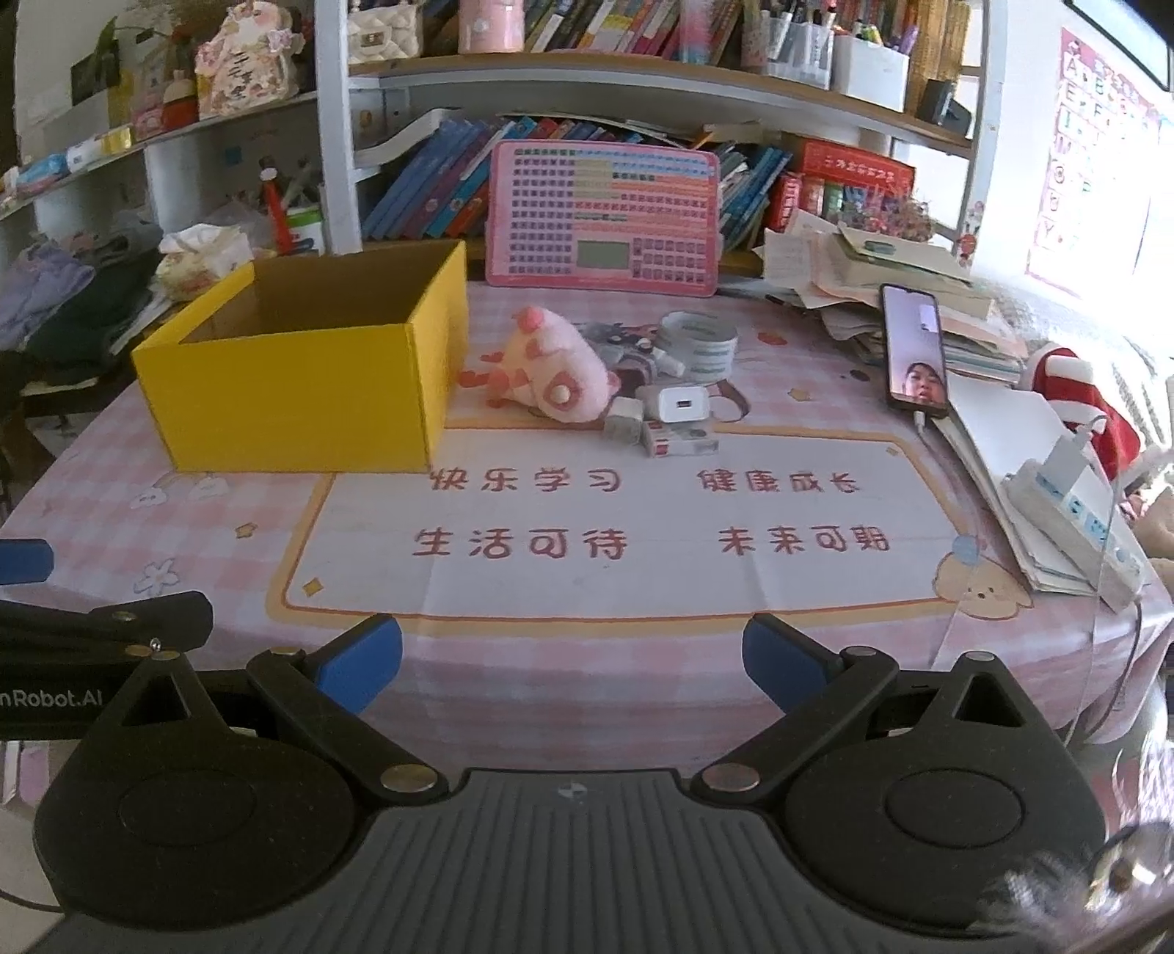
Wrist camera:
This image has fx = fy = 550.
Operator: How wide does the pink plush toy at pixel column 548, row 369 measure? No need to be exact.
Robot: It measures about 97 millimetres.
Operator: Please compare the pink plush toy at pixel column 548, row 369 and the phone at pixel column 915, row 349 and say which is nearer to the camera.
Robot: the pink plush toy
